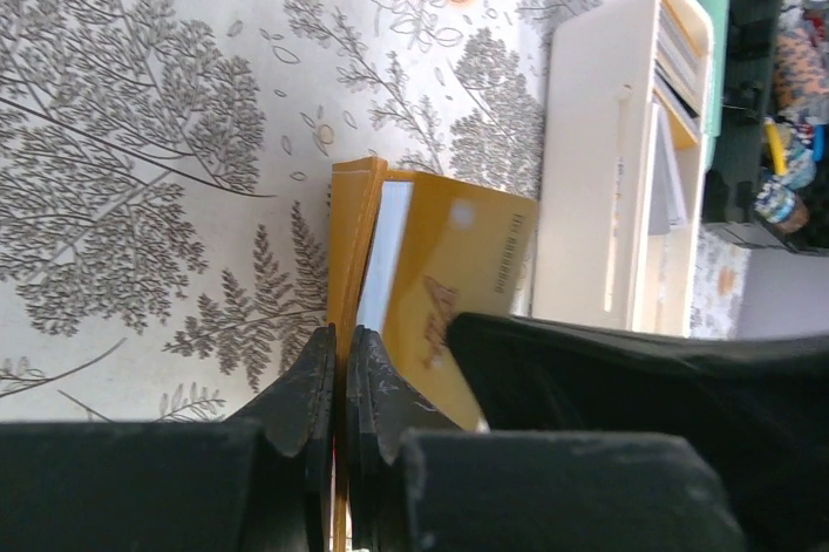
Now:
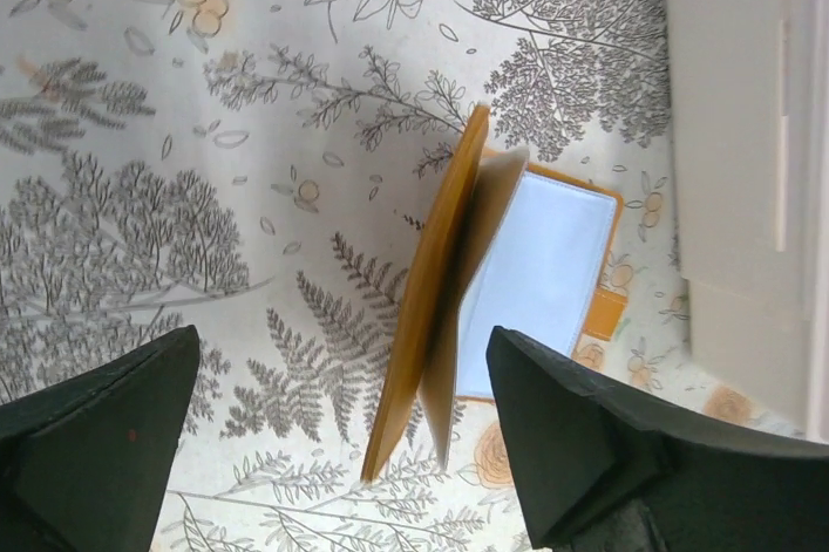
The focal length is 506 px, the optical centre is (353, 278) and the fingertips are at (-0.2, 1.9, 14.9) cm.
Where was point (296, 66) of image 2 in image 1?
[347, 33]
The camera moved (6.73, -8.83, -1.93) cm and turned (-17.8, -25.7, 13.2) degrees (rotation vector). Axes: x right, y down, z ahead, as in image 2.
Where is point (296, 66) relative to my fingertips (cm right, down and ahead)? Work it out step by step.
Same point in image 1: (347, 33)
Lens distortion: small
With the camera's turn undone = (347, 33) rotated by (17.8, 25.7, -13.2) degrees = (516, -260)
Shift in y = -260 - 66 = -326 px
Pixels from centre = -260 - 278 = -538 px
Depth = (focal length * move down - pixels from centre * move ahead) / shift = (506 * (-8.83) - (-538) * (-1.93)) / (-326) = (-4467.98 - 1038.34) / (-326) = -5506.32 / (-326) = 16.9 cm
Right of the camera = (x - centre x) * depth / focal length = (296 - 353) * 16.9 / 506 = -1.9 cm
Down from the camera = (y - centre y) * depth / focal length = (66 - 278) * 16.9 / 506 = -7.1 cm
Offset = (right, down, depth) - fingertips = (-1.9, -7.1, 16.9) - (-0.2, 1.9, 14.9) = (-1.7, -9.0, 2.0) cm
Would the fingertips close on that exact spot? no
